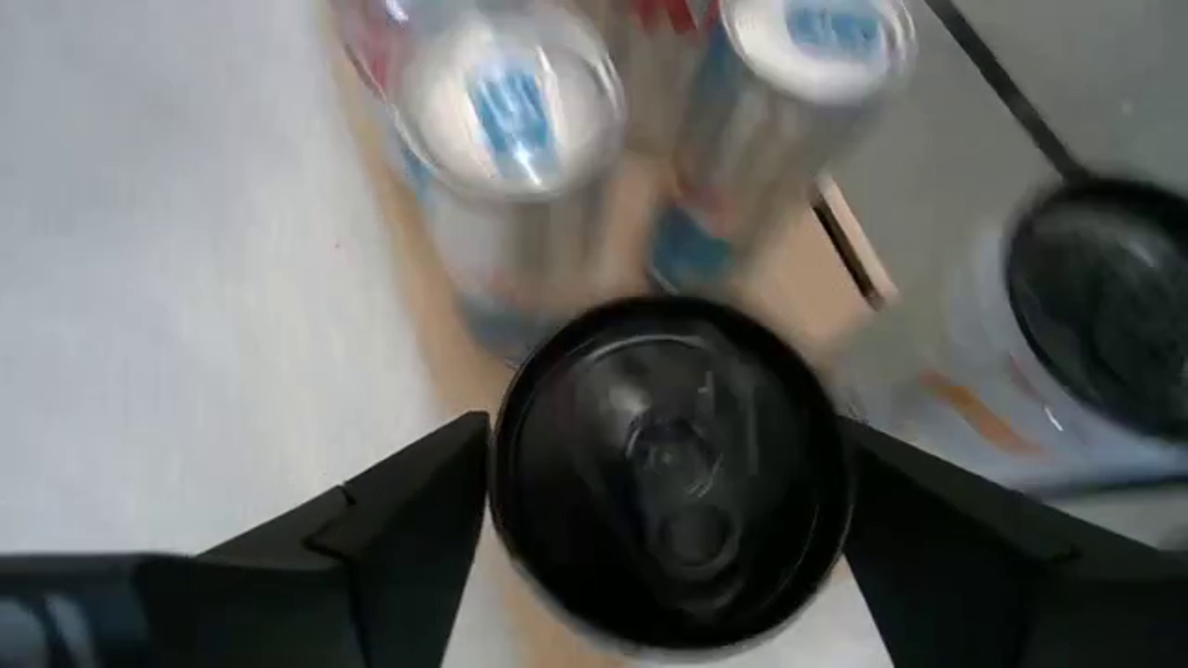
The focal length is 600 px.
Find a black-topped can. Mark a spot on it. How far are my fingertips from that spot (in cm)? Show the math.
Where the fingertips would meet: pixel (662, 438), depth: about 10.9 cm
Black-topped can: pixel (671, 470), depth: about 9.1 cm
Ahead = object depth - fingertip depth = 9.1 - 10.9 = -1.8 cm
Right of the fingertips: about 0.0 cm
Down from the fingertips: about 0.2 cm
Distance = sqrt(ahead^2 + right^2 + down^2) = sqrt((-1.8)^2 + 0.0^2 + 0.2^2) = 1.8 cm
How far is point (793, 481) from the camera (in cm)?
9.3
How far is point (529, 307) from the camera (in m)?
0.196
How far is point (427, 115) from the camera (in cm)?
12.6
